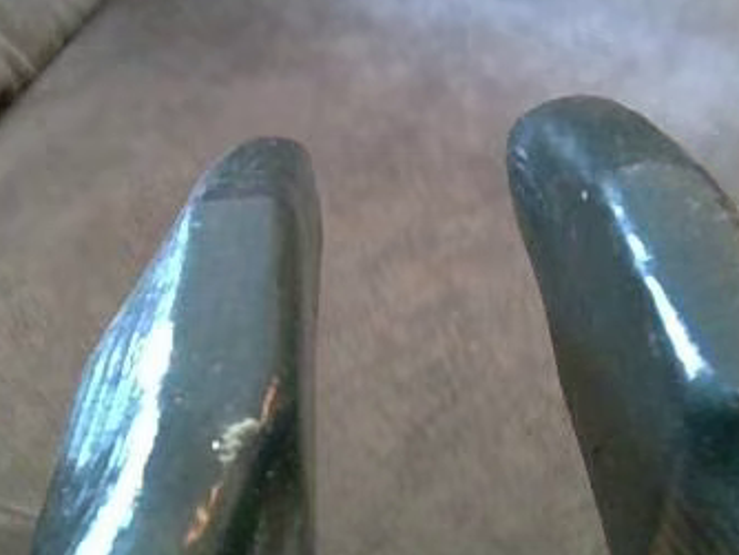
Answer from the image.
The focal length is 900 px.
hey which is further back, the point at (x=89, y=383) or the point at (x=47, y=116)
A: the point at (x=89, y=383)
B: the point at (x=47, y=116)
B
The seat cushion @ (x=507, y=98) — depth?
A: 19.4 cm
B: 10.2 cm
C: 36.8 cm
C
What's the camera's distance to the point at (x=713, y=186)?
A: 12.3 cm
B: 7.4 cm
B
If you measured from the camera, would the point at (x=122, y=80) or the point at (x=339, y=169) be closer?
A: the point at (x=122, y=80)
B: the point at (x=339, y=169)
B
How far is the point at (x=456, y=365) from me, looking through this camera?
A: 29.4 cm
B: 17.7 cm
A
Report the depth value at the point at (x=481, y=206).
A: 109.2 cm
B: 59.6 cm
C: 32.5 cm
C
